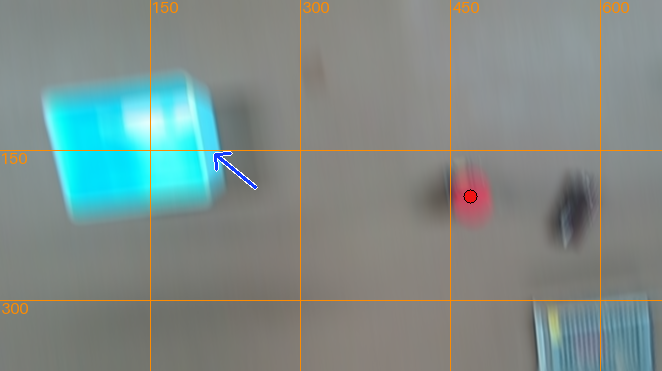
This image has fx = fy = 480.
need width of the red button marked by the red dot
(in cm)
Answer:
Roughly 4cm
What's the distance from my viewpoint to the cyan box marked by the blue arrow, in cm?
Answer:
Roughly 50cm
